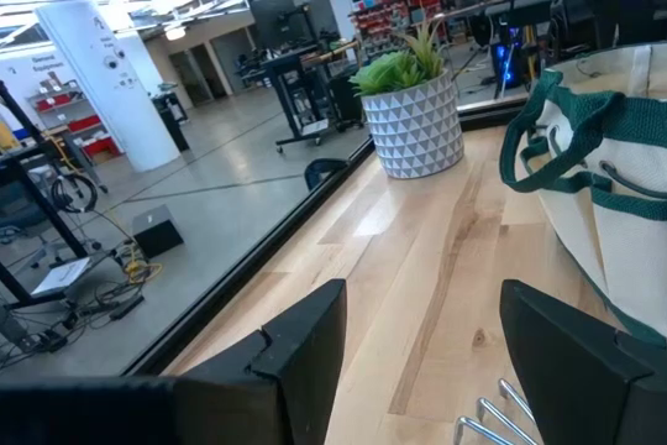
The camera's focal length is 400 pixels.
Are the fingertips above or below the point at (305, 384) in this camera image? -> above
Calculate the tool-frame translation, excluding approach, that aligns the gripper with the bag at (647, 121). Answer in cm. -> right: 10.2 centimeters, then up: 3.9 centimeters
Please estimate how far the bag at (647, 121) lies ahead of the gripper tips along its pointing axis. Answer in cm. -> 8.1 centimeters
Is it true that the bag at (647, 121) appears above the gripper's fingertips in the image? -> yes
